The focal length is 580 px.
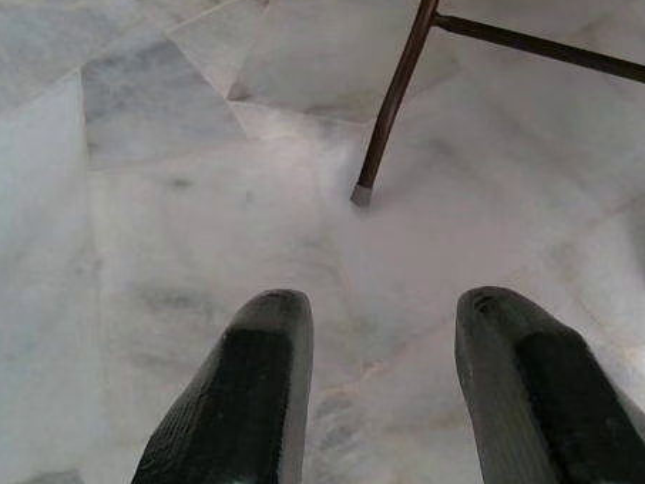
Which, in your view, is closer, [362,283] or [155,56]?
[362,283]

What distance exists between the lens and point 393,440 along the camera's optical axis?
2.179ft

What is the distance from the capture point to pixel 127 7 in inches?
37.15

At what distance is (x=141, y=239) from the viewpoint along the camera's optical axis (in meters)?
0.806

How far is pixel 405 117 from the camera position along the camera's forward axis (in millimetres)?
837

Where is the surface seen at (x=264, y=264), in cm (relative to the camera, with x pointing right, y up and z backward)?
(-7.6, -3.0, -77.0)

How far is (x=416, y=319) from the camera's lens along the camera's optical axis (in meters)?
0.720

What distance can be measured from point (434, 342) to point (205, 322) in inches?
11.47

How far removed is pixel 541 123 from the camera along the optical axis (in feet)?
2.700

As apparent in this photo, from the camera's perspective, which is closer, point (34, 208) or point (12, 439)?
point (12, 439)

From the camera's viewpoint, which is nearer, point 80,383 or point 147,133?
point 80,383

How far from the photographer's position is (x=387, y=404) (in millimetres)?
680

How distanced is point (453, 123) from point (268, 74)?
28.1 centimetres

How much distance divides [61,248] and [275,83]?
1.257 feet

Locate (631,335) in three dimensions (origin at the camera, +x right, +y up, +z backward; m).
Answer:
(0.373, -0.113, -0.682)

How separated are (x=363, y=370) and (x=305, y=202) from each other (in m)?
0.243

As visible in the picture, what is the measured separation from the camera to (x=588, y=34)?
0.854 metres

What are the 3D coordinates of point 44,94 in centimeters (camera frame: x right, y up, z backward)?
(-41.9, 22.2, -90.3)

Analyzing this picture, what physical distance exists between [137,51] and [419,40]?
0.447 m

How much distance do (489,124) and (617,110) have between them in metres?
0.182

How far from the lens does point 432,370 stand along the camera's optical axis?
0.692 meters
